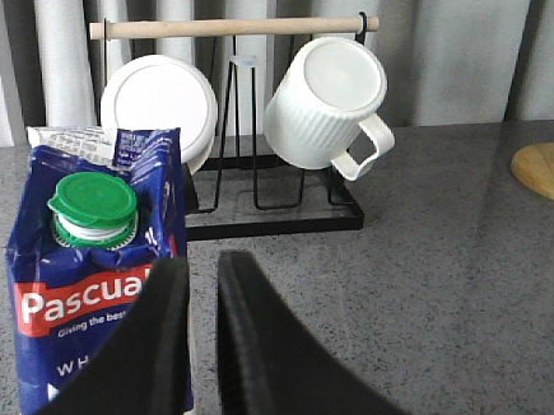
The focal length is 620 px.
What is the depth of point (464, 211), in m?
0.596
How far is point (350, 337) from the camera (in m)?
0.440
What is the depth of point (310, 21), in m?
0.539
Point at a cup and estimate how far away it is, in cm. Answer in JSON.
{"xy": [326, 99], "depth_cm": 48.2}
